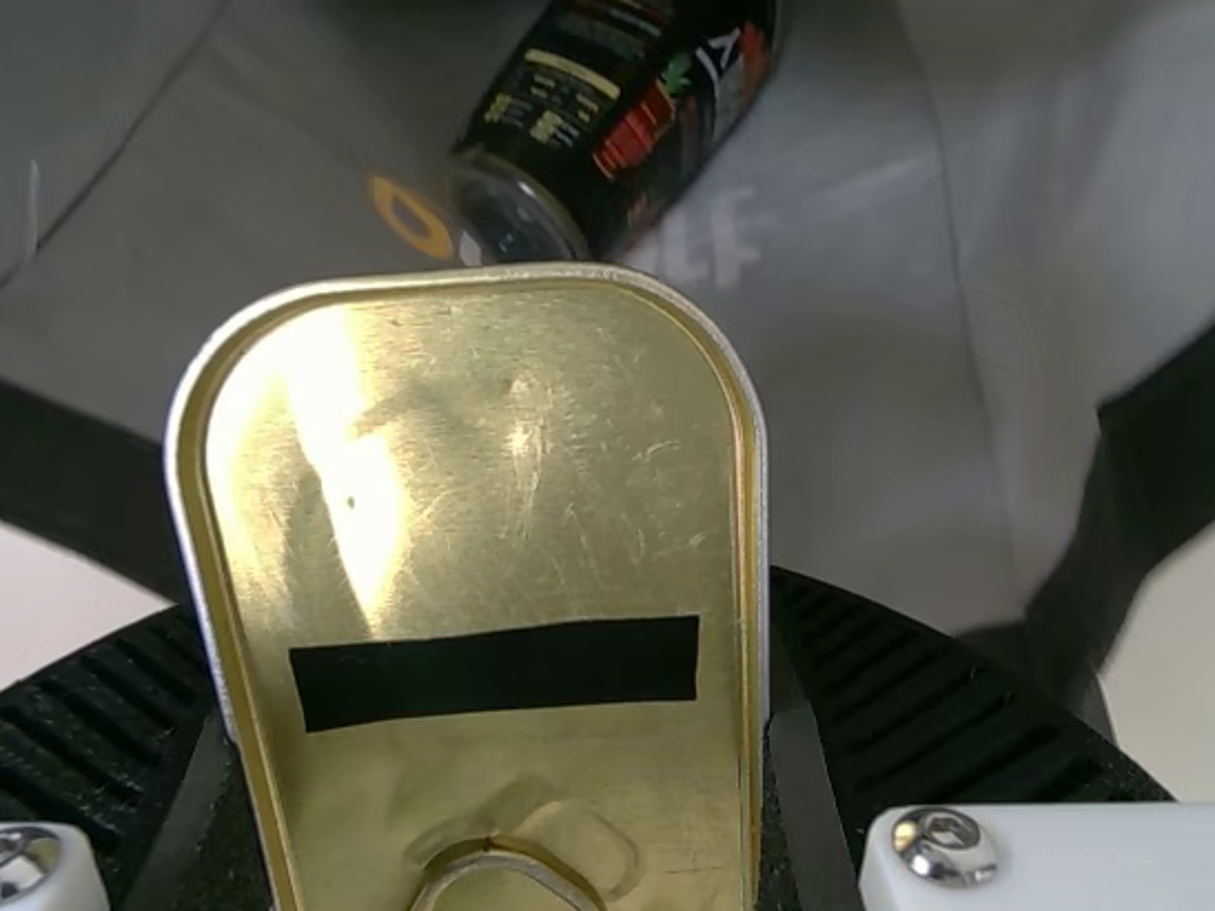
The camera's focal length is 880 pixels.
the dark can @ (619, 123) vs the black strip @ (499, 670) farther	dark can
true length of the black strip @ (499, 670) (m)	0.041
the SPAM tin @ (513, 521) camera distance (m)	0.087
